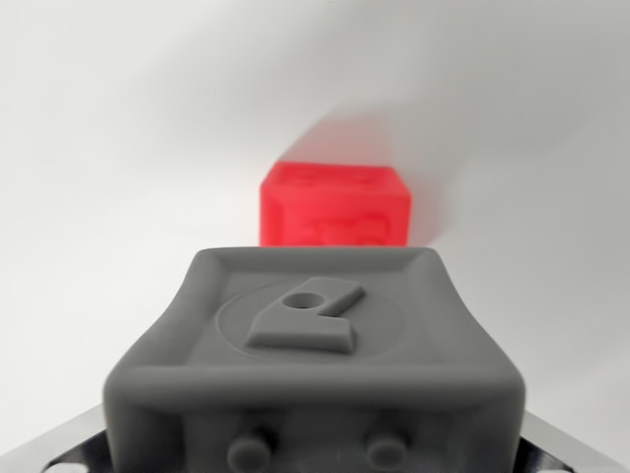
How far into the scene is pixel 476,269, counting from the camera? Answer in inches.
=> 9.3 in
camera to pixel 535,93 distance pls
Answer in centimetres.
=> 21.4 cm
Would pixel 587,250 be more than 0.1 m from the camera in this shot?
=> yes
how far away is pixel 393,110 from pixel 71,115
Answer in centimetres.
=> 14.0 cm
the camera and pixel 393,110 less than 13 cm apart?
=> no
